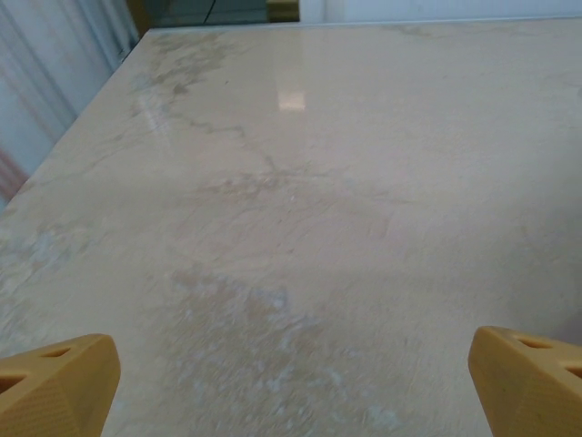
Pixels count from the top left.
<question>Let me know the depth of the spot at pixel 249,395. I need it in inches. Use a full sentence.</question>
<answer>Along the camera's viewing axis, the spot at pixel 249,395 is 6.7 inches out.</answer>
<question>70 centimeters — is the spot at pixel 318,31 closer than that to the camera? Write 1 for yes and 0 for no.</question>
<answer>1</answer>
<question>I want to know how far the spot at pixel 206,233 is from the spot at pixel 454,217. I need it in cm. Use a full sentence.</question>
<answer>Going straight from the spot at pixel 206,233 to the spot at pixel 454,217 covers 16.1 centimeters.</answer>
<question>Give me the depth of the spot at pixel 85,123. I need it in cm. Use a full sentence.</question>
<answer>From where the picture was taken, the spot at pixel 85,123 is about 33.4 centimeters away.</answer>
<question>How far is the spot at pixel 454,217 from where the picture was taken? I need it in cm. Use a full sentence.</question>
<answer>The estimated depth of the spot at pixel 454,217 from the camera is 22.5 centimeters.</answer>
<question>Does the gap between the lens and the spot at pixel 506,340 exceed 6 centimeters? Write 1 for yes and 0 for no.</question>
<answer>1</answer>
